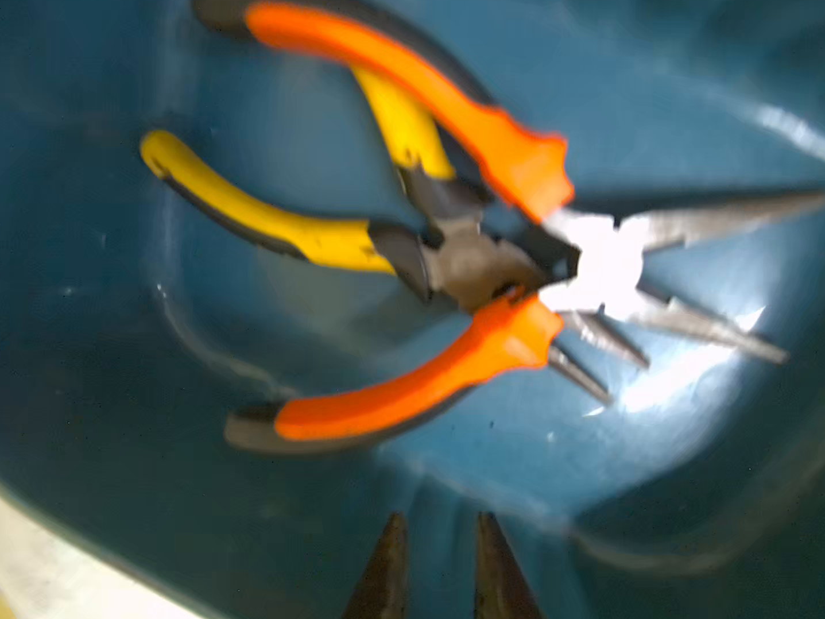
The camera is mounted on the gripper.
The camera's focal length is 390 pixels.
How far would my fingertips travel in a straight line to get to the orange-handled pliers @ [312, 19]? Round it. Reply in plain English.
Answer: Straight-line range from the fingertips to the orange-handled pliers @ [312, 19]: 0.11 m.
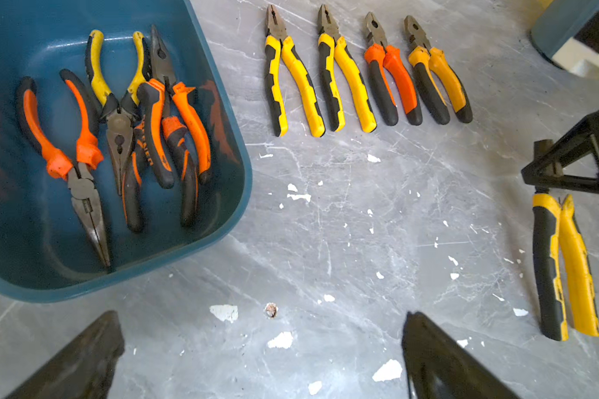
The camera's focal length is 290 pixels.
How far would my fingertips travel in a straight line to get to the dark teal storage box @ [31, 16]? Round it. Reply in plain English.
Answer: Straight-line range from the fingertips to the dark teal storage box @ [31, 16]: 0.30 m.
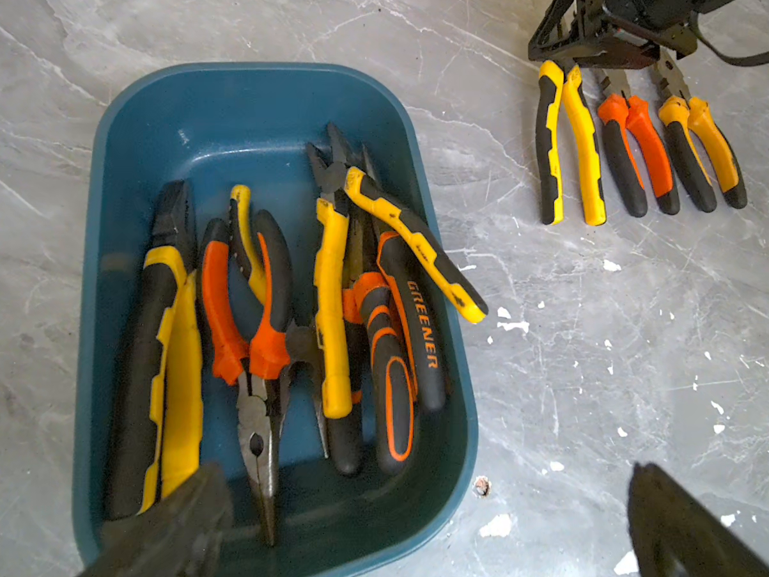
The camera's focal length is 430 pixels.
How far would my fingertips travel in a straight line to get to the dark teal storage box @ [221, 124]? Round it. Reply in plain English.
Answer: Straight-line range from the fingertips to the dark teal storage box @ [221, 124]: 0.24 m.
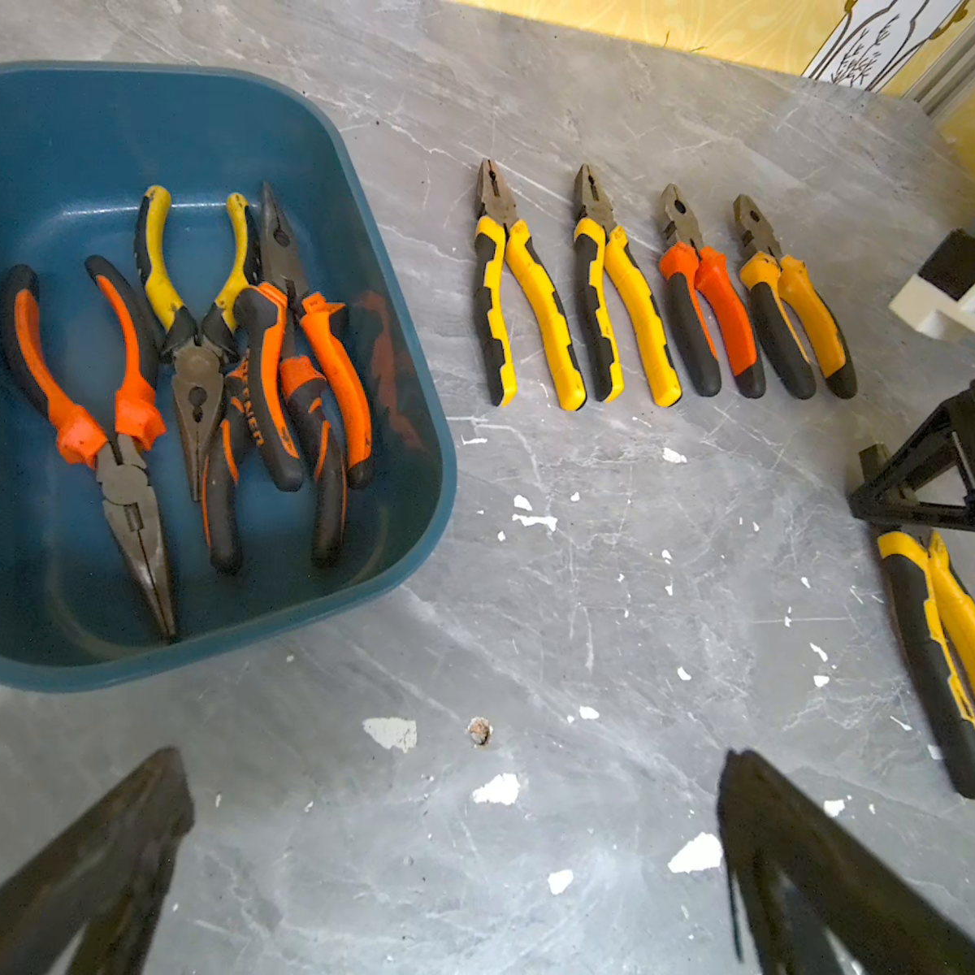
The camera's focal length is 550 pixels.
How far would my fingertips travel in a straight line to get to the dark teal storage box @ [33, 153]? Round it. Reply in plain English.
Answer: Straight-line range from the fingertips to the dark teal storage box: 0.30 m.
